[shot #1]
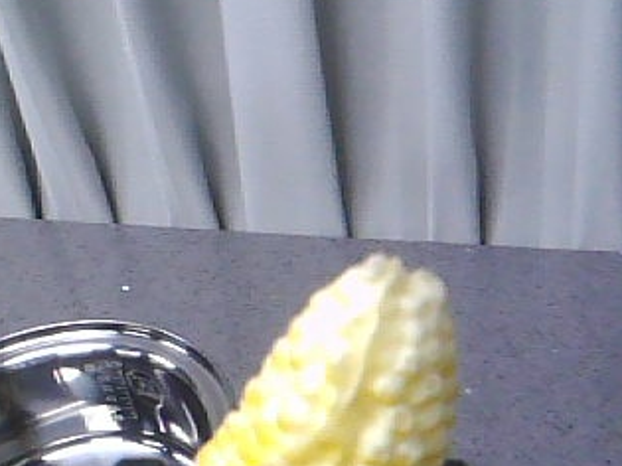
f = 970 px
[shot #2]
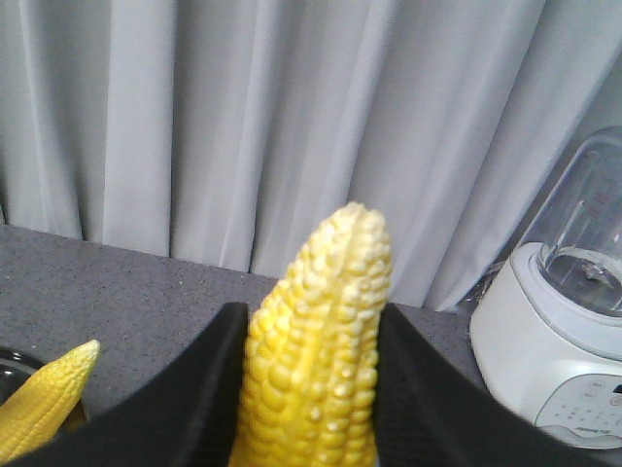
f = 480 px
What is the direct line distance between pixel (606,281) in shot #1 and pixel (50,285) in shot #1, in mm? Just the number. 476
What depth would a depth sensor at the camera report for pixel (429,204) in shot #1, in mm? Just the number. 870
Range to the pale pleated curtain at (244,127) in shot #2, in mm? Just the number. 604
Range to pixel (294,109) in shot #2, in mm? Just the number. 615
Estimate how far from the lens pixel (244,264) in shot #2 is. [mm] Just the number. 720
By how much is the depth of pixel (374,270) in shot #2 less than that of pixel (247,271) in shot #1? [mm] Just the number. 744
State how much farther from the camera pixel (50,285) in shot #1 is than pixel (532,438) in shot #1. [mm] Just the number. 227
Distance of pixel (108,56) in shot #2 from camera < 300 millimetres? no
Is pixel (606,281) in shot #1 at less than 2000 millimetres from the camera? yes
